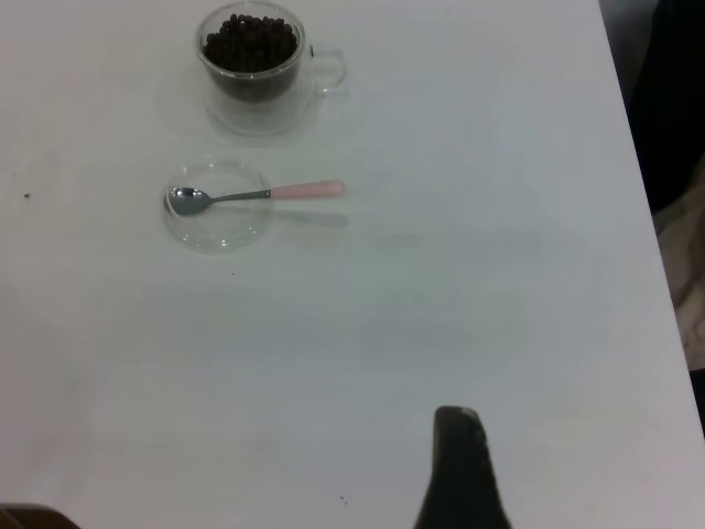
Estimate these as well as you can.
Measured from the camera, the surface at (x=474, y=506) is 9 centimetres away.
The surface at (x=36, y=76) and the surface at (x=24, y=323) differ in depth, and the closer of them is the surface at (x=24, y=323).
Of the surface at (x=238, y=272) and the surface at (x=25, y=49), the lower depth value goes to the surface at (x=238, y=272).
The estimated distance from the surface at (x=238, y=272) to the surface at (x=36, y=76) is 28 centimetres.
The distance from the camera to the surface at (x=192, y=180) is 56 centimetres.
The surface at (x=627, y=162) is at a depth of 59 centimetres.
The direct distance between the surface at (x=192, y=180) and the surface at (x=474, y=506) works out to 51 centimetres.
